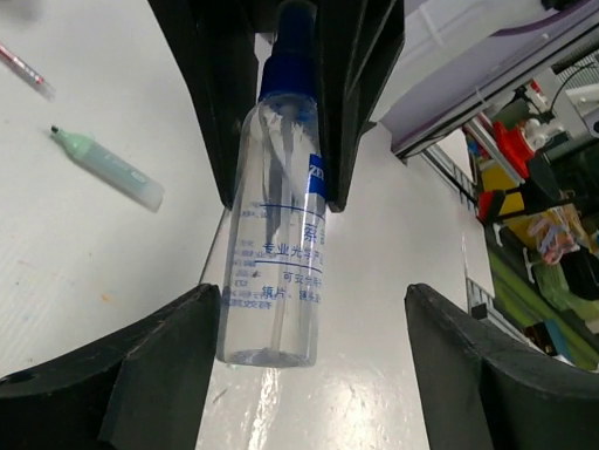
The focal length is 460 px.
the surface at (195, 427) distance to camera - 0.122 m
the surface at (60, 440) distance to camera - 0.064 m
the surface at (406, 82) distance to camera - 0.455 m
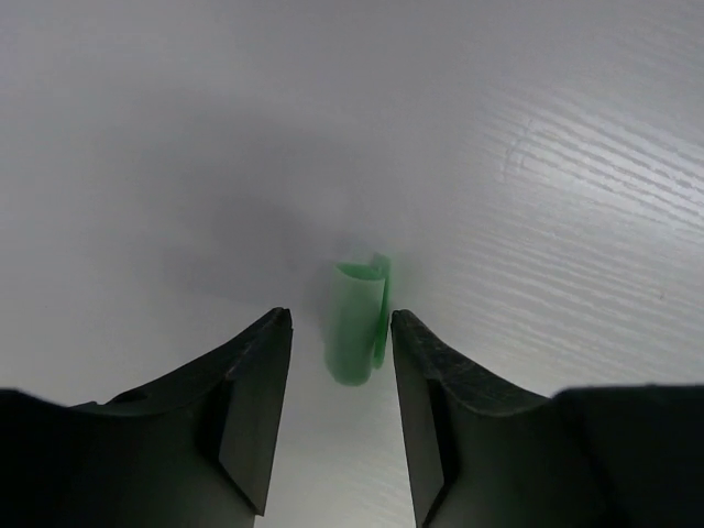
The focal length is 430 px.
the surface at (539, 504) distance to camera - 0.039 m
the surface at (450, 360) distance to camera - 0.095 m
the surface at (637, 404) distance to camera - 0.033 m
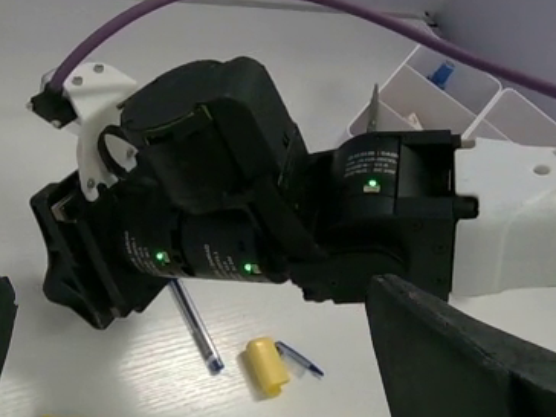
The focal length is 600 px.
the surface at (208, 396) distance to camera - 0.443 m
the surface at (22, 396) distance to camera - 0.382 m
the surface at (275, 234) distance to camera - 0.294 m
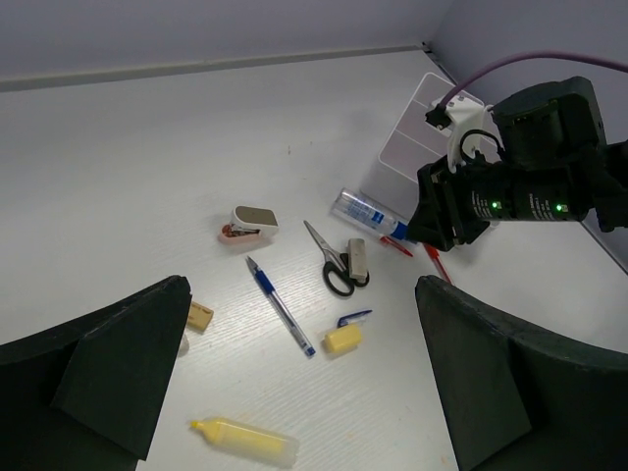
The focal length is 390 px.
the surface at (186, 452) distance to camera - 0.338 m
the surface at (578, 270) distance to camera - 0.621 m
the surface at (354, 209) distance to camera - 0.520 m
